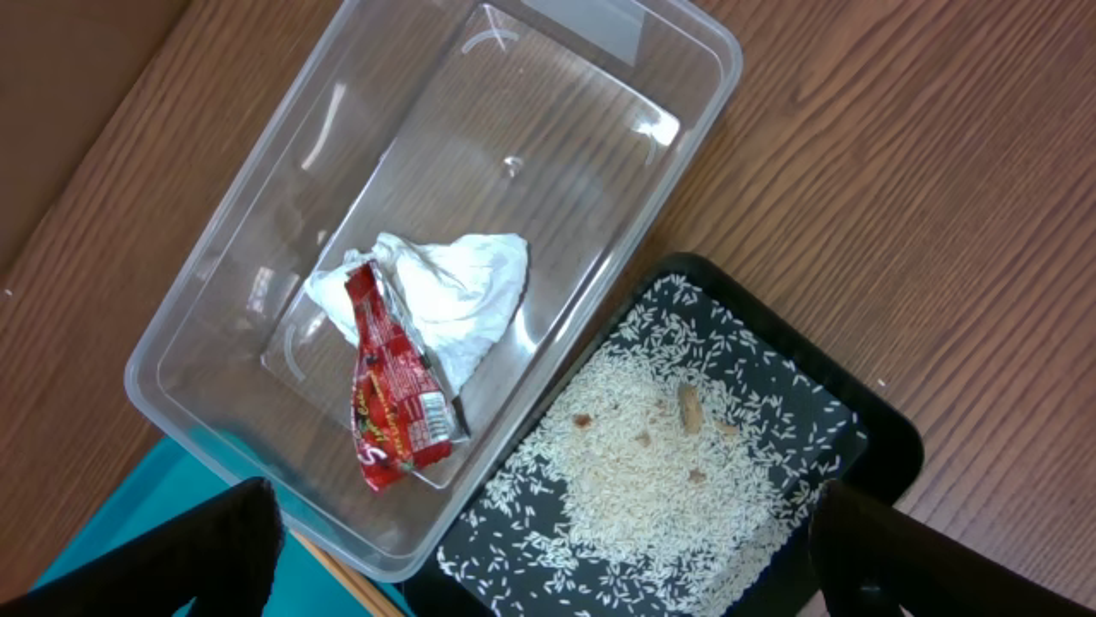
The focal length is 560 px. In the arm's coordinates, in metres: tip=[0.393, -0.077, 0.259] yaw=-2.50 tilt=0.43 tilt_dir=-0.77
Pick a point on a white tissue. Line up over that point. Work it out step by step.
White tissue: pixel (458, 280)
Spot straight below the gripper: (574, 359)
Gap right in the image ≈ -0.072 m
Gap up in the image ≈ 0.050 m
Image right, in the arm's axes = (cos(yaw), sin(yaw)) = (cos(-2.50), sin(-2.50)) = (-0.801, -0.598)
Image up, in the arm's axes = (-sin(yaw), cos(yaw)) = (0.598, -0.801)
Move = gap right * image right + gap up * image up = -0.072 * (-0.801, -0.598) + 0.050 * (0.598, -0.801) = (0.088, 0.003) m
Goal = tip + move = (0.393, -0.077) + (0.088, 0.003) = (0.481, -0.074) m
Length of the move = sqrt(0.088^2 + 0.003^2) = 0.088 m
Lined up before the move (within 0.02 m)? 0.088 >= 0.02, so no
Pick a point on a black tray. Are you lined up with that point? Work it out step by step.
Black tray: pixel (884, 455)
Spot straight below the gripper: (574, 359)
Gap right in the image ≈ 0.185 m
Gap up in the image ≈ -0.053 m
Image right, in the arm's axes = (cos(yaw), sin(yaw)) = (cos(-2.50), sin(-2.50)) = (-0.801, -0.598)
Image up, in the arm's axes = (-sin(yaw), cos(yaw)) = (0.598, -0.801)
Move = gap right * image right + gap up * image up = 0.185 * (-0.801, -0.598) + (-0.053) * (0.598, -0.801) = (-0.180, -0.068) m
Goal = tip + move = (0.393, -0.077) + (-0.180, -0.068) = (0.213, -0.145) m
Length of the move = sqrt((-0.180)^2 + (-0.068)^2) = 0.192 m
Lined up (within 0.02 m)? 0.192 >= 0.02, so no
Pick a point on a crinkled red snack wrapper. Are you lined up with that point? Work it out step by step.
Crinkled red snack wrapper: pixel (405, 422)
Spot straight below the gripper: (574, 359)
Gap right in the image ≈ -0.104 m
Gap up in the image ≈ -0.039 m
Image right, in the arm's axes = (cos(yaw), sin(yaw)) = (cos(-2.50), sin(-2.50)) = (-0.801, -0.598)
Image up, in the arm's axes = (-sin(yaw), cos(yaw)) = (0.598, -0.801)
Move = gap right * image right + gap up * image up = -0.104 * (-0.801, -0.598) + (-0.039) * (0.598, -0.801) = (0.060, 0.093) m
Goal = tip + move = (0.393, -0.077) + (0.060, 0.093) = (0.453, 0.016) m
Length of the move = sqrt(0.060^2 + 0.093^2) = 0.111 m
Lined up (within 0.02 m)? 0.111 >= 0.02, so no
